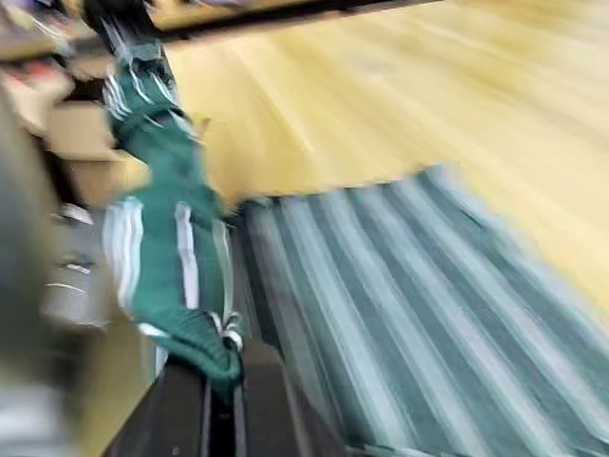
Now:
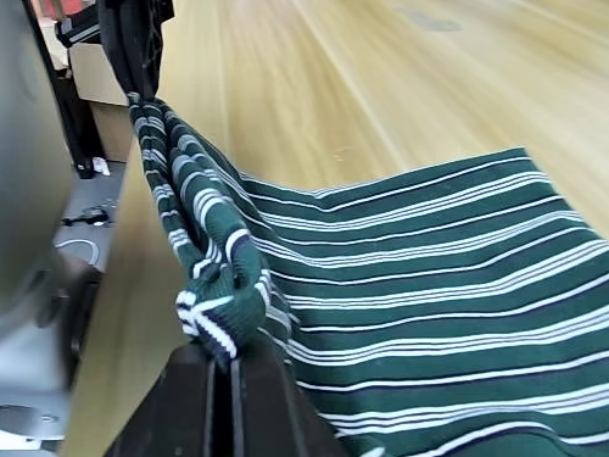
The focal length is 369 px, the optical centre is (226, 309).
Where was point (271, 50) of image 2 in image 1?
[229, 107]
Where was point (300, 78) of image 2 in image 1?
[256, 131]
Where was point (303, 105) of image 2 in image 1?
[261, 155]
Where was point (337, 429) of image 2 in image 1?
hidden
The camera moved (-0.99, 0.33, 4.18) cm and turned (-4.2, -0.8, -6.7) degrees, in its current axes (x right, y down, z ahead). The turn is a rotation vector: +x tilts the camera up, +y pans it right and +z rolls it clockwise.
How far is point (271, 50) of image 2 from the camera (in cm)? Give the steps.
Match in image 1: (229, 107)
Lens distortion: small
Corrected for the turn = (229, 107) rotated by (4.2, 0.8, 6.7) degrees = (261, 72)
Parallax in y = 72 − 50 = 22 px
Pixels from centre = 72 − 309 = -237 px
Depth = (focal length × move down − pixels from centre × move ahead) ÷ parallax = (369 × 0.33 − (-237) × 4.18) ÷ 22 = (121.77 − (-990.66)) ÷ 22 = 1112.43 ÷ 22 = 50.6 cm
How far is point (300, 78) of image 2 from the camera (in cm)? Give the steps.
Match in image 1: (256, 131)
Lens distortion: small
Corrected for the turn = (256, 131) rotated by (4.2, 0.8, 6.7) degrees = (285, 101)
Parallax in y = 101 − 78 = 23 px
Pixels from centre = 101 − 309 = -208 px
Depth = (focal length × move down − pixels from centre × move ahead) ÷ parallax = (369 × 0.33 − (-208) × 4.18) ÷ 23 = (121.77 − (-869.44)) ÷ 23 = 991.21 ÷ 23 = 43.1 cm
